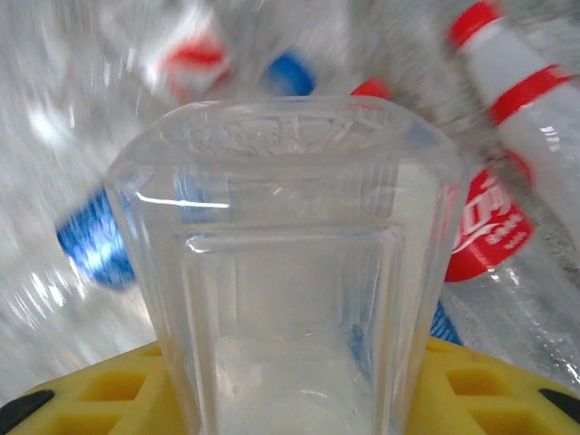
[request] What is the distance between the camera and the spot at pixel (99, 374) in centimeters?
[reply] 6.9 cm
[request] How far is the spot at pixel (83, 74) from me, looking through this camera in centimeters?
[reply] 25.2 cm
[request] I'd like to know which is nearer the camera: the spot at pixel (71, 286) or the spot at pixel (460, 372).
[reply] the spot at pixel (460, 372)
[request] how far apart the spot at pixel (460, 372) and the spot at pixel (71, 286)
In centimeters, please.
[reply] 26.3 cm
[request] Relative to the camera, is the spot at pixel (553, 111) farther off than the spot at pixel (337, 20)?
[reply] nope
[request] Estimate the camera's range to the spot at pixel (34, 381). In centimeters, please.
[reply] 24.9 cm
[request] Find the real distance, not the image one, between the spot at pixel (337, 20) and the spot at pixel (83, 74). In centimeters, please.
[reply] 18.7 cm
